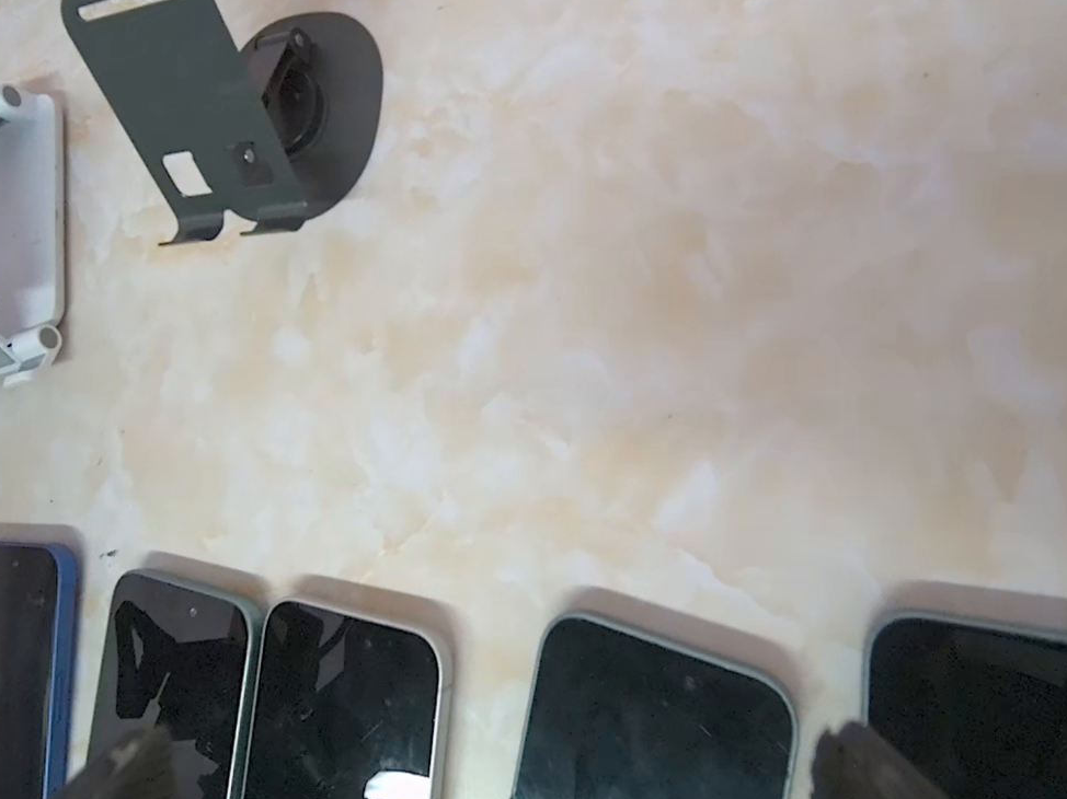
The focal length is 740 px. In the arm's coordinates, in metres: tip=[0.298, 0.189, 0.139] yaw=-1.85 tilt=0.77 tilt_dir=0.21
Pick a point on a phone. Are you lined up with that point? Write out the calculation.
Phone: pixel (351, 699)
Spot straight below the gripper: (668, 623)
Gap right in the image ≈ -0.101 m
Gap up in the image ≈ -0.026 m
Image right, in the arm's axes = (cos(yaw), sin(yaw)) = (cos(-1.85), sin(-1.85)) = (-0.276, -0.961)
Image up, in the arm's axes = (-sin(yaw), cos(yaw)) = (0.961, -0.276)
Move = gap right × image right + gap up × image up = -0.101 × (-0.276, -0.961) + (-0.026) × (0.961, -0.276) = (0.003, 0.104) m
New position = tip + move = (0.298, 0.189) + (0.003, 0.104) = (0.301, 0.293) m
Length of the move = √(0.003² + 0.104²) = 0.104 m
Lined up (within 0.02 m)? 0.104 ≥ 0.02, so no
